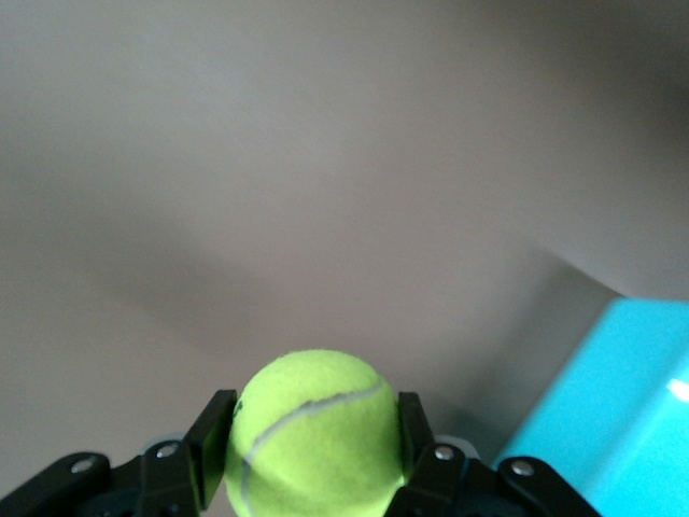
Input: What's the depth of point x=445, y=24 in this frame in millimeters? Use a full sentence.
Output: As far as I can tell, point x=445, y=24 is 308 mm from the camera.
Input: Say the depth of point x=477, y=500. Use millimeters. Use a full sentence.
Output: The distance between the camera and point x=477, y=500 comes out to 103 mm.
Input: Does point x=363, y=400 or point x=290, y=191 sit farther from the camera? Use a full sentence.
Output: Depth comparison of point x=363, y=400 and point x=290, y=191: the farther is point x=290, y=191.
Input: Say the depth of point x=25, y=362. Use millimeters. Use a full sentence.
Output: The range from the camera to point x=25, y=362 is 332 mm.
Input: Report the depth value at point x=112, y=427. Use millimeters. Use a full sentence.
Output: Point x=112, y=427 sits 332 mm from the camera.
